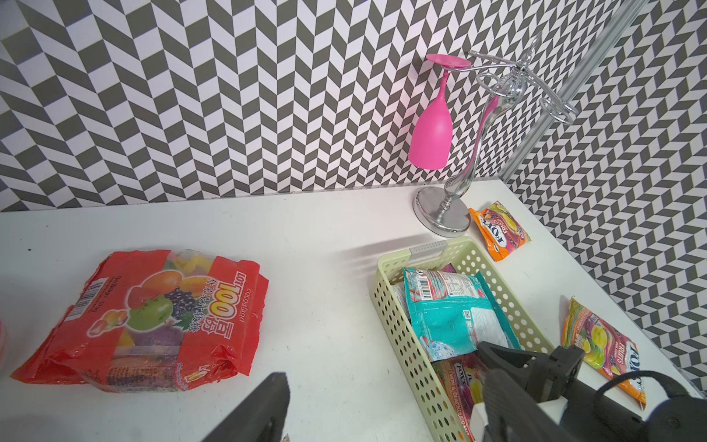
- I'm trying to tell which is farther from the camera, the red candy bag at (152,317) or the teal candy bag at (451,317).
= teal candy bag
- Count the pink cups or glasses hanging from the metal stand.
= One
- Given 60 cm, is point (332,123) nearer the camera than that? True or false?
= true
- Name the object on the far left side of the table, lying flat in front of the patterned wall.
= A large red bag with fruit pictures
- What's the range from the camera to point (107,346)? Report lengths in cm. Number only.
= 24.2
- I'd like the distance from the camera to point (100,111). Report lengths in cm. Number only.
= 31.7
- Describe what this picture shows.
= A white table against a geometric-patterned wall holds a large red fruit-printed bag, a pale perforated basket of packets, a metal stand with a hanging pink glass, and two small colorful packets, with dark gripper parts at the bottom edge.
